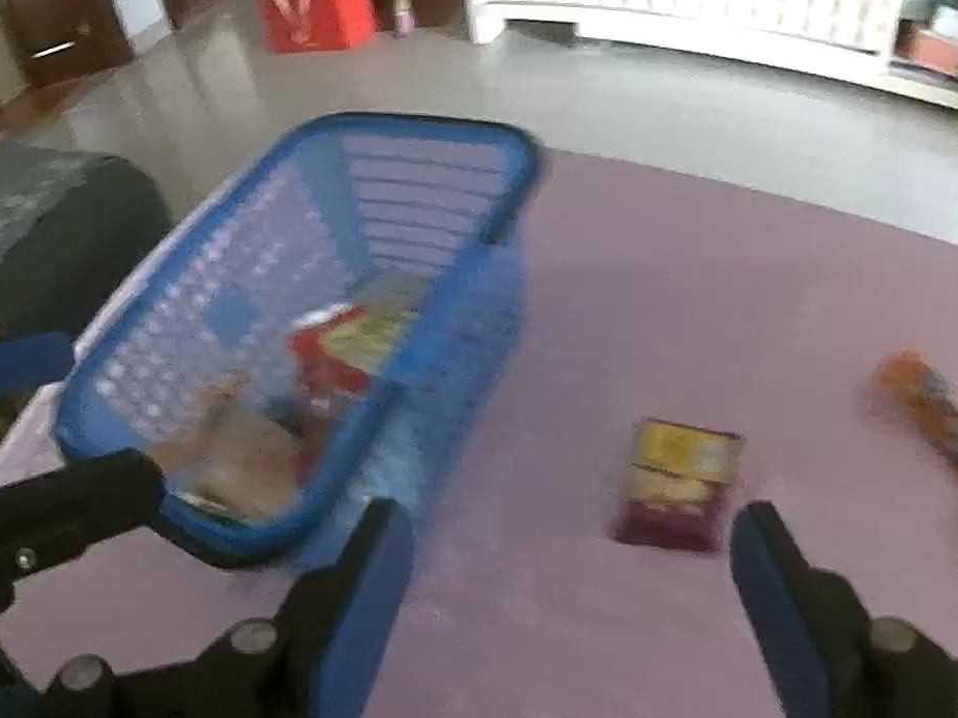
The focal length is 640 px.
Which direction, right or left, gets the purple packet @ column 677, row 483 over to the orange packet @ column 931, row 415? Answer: right
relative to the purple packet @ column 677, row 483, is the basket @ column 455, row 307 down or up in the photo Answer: up
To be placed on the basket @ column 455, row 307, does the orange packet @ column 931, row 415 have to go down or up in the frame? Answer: up
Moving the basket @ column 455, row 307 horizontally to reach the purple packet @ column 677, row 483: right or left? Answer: right
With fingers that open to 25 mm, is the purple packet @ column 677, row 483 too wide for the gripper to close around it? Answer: yep
